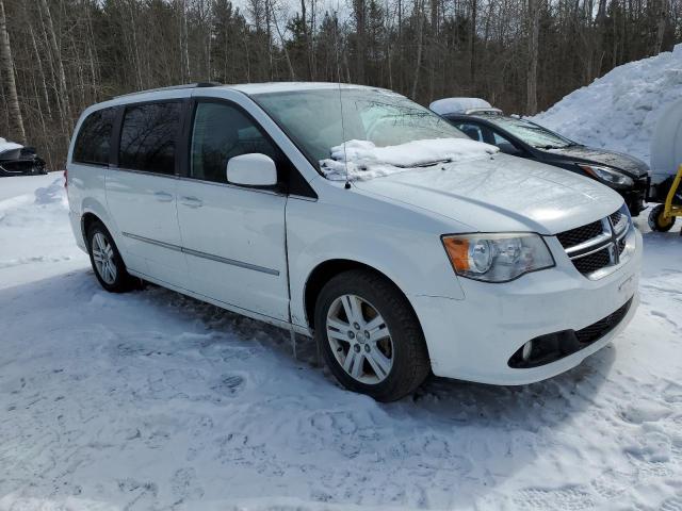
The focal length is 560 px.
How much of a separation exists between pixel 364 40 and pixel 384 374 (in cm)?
3894

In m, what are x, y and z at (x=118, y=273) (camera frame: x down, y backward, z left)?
(0.16, -5.17, 2.05)

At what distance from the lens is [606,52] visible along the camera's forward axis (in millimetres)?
33938

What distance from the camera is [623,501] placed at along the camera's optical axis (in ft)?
7.50

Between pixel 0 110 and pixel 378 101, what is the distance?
3196 cm

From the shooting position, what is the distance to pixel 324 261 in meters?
3.13

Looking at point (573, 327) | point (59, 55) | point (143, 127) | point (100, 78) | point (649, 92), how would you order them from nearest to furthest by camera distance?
point (573, 327) < point (143, 127) < point (649, 92) < point (59, 55) < point (100, 78)

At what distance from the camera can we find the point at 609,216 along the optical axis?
3.14 metres

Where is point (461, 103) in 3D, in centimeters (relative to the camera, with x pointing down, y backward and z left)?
(-322, -1192, -257)

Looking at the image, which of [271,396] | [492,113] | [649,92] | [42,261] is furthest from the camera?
[649,92]

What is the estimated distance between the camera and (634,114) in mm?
13281

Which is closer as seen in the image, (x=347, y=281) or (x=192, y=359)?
(x=347, y=281)

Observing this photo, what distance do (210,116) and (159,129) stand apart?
679 millimetres

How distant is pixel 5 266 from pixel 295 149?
499 centimetres

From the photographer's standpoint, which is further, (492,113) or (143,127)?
(492,113)

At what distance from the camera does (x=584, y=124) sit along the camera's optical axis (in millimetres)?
14062

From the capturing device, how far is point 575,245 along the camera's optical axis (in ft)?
9.29

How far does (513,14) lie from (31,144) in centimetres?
2341

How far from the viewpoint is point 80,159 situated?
215 inches

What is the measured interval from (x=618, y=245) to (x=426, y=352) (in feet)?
4.17

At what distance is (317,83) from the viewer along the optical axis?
165 inches

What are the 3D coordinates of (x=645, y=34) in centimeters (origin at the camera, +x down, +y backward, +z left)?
(-1287, -3269, -1771)

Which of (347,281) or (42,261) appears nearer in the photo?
(347,281)
